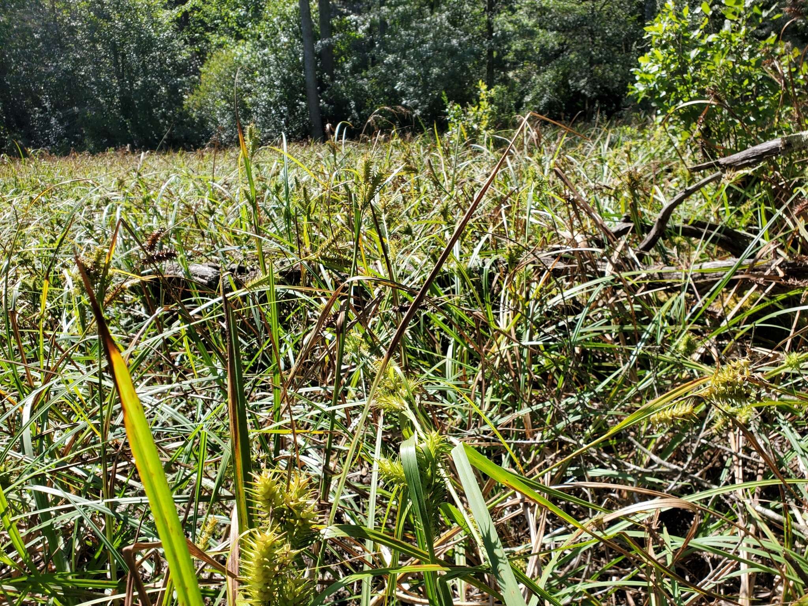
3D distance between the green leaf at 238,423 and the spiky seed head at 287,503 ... 11.5 cm
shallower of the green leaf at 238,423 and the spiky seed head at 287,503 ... the spiky seed head
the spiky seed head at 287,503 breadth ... 2.9 cm
